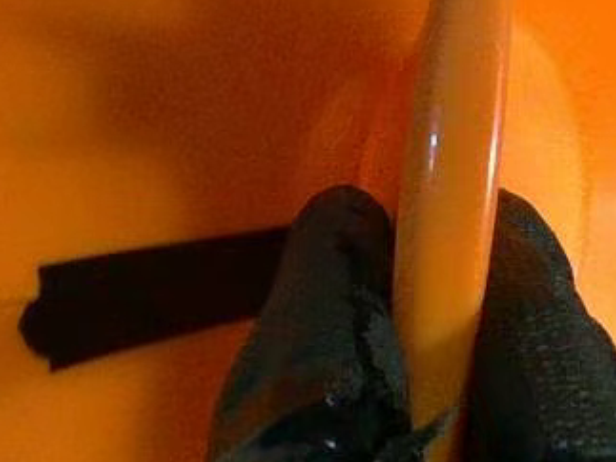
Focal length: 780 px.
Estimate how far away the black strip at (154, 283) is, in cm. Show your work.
Real span ≈ 1.6 cm
Opposite edges: (147, 248), (166, 340)
Apparent span = √((166 − 147)² + (340 − 248)²) = 94 px
Distance = focal length × real span / apparent span = 780 × 1.6 / 94 = 13.3 cm
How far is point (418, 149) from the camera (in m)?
0.07
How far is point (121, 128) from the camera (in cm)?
12.8
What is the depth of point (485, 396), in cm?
6.4
